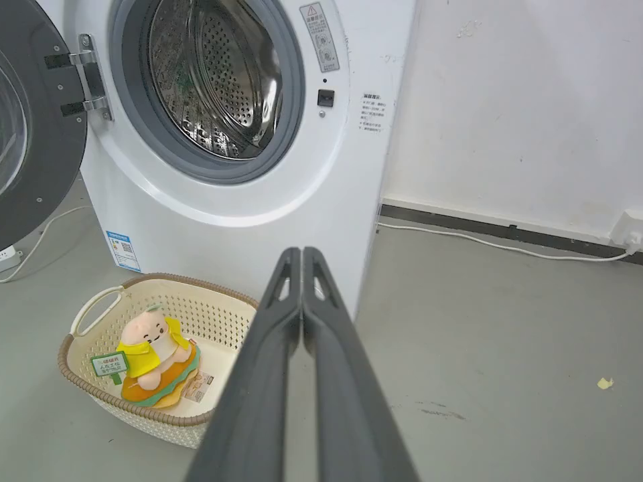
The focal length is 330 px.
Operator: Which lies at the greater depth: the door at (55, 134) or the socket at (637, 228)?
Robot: The socket is more distant.
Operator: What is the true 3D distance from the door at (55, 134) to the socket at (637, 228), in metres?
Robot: Roughly 1.351 metres.
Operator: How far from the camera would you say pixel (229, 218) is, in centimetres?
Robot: I'd say 61.1 centimetres.
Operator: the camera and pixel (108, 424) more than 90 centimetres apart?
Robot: No
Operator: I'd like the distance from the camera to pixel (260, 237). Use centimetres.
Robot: Approximately 60.2 centimetres.
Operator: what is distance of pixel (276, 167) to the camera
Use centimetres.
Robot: Looks like 53.4 centimetres.
